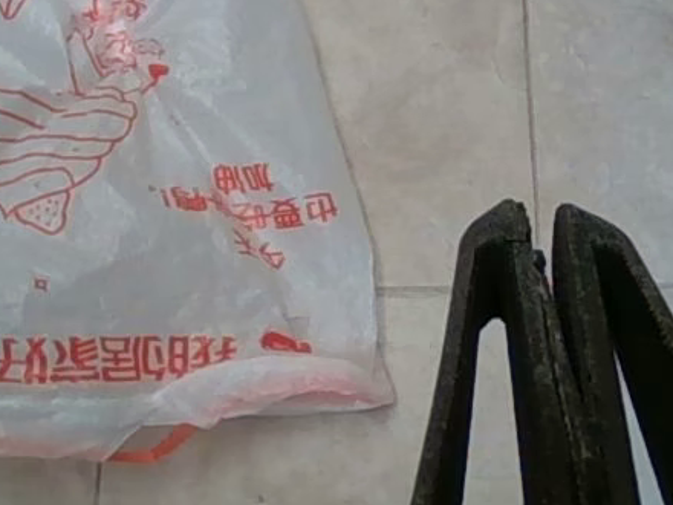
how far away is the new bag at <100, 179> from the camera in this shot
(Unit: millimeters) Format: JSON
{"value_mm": 653}
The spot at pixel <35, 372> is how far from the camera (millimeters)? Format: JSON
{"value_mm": 609}
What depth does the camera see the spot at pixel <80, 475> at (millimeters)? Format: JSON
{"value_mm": 685}
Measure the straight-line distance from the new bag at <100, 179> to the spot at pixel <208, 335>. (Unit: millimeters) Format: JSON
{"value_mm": 121}
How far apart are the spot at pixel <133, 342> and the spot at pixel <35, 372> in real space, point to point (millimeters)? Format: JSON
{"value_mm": 60}
